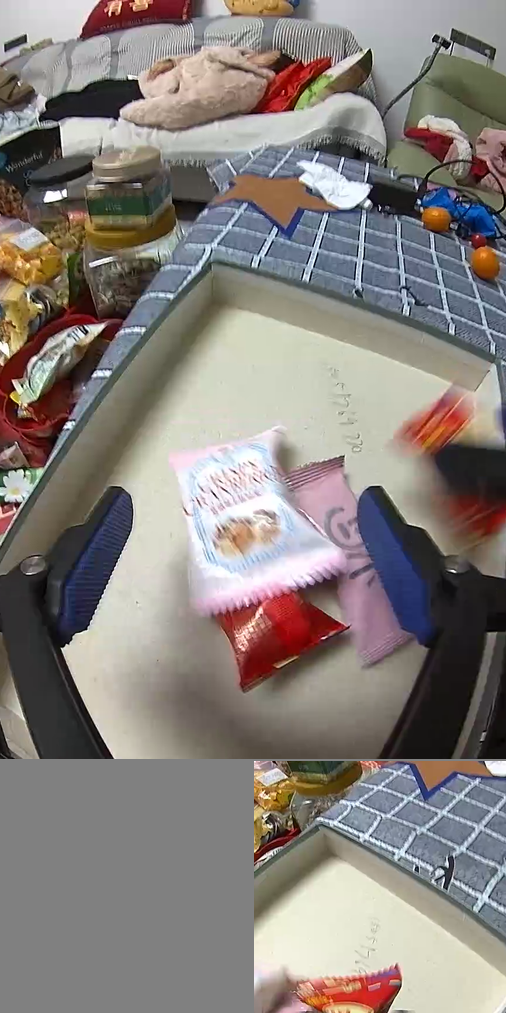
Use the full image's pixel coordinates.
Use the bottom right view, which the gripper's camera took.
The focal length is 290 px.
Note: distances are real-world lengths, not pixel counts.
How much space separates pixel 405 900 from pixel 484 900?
2.49 inches

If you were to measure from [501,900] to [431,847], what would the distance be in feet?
0.26

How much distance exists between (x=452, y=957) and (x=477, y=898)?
0.188ft

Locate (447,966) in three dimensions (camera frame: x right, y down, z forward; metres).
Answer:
(0.046, 0.052, 0.186)

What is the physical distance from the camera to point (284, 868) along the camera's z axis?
9.50 inches

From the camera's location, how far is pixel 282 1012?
0.16m

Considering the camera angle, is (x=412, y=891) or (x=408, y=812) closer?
(x=412, y=891)

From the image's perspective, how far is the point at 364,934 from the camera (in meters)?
0.21

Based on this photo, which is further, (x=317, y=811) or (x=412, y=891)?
(x=317, y=811)

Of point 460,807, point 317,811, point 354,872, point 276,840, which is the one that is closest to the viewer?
point 354,872

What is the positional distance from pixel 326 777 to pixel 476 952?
0.967ft

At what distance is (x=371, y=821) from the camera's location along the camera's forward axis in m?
0.29

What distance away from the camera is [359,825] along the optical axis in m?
0.29

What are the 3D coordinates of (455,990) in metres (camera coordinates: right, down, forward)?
(0.051, 0.066, 0.175)

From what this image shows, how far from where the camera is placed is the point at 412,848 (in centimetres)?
26.0

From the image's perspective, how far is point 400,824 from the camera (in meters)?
0.28

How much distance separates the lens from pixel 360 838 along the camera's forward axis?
277 millimetres

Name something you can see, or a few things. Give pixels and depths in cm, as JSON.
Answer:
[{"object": "shallow cream tray", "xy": [332, 887], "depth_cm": 24.2}]
